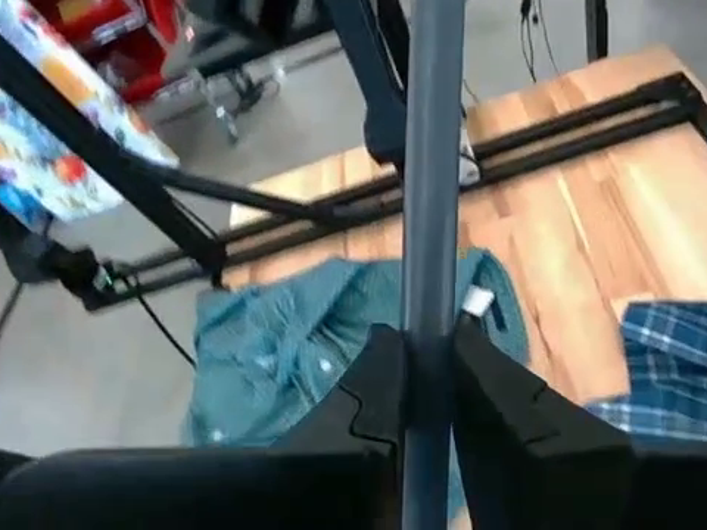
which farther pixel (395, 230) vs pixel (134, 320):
pixel (134, 320)
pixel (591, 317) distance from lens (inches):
20
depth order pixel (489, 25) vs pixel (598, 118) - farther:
pixel (489, 25)
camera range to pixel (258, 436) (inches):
23
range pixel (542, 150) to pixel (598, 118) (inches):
4
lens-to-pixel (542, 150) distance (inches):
26
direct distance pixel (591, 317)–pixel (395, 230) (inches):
12
